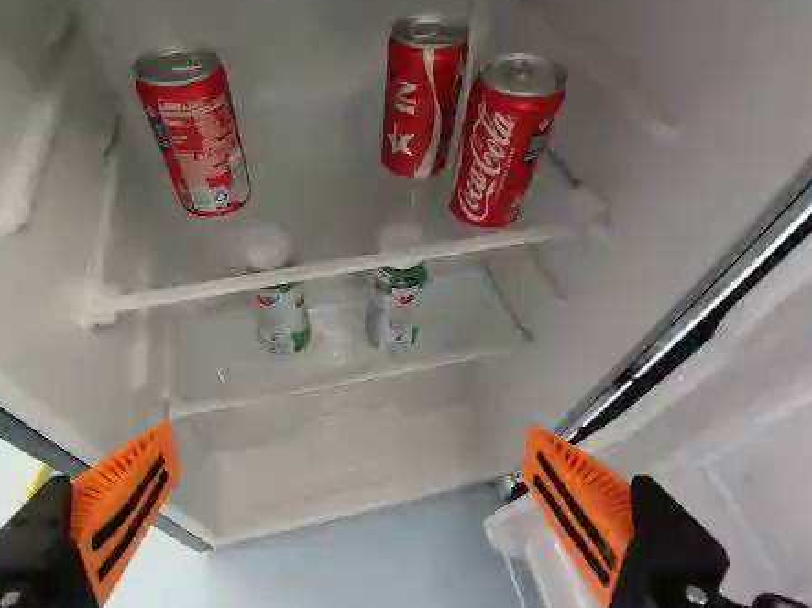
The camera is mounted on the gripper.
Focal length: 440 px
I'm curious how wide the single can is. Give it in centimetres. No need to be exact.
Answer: 6 cm.
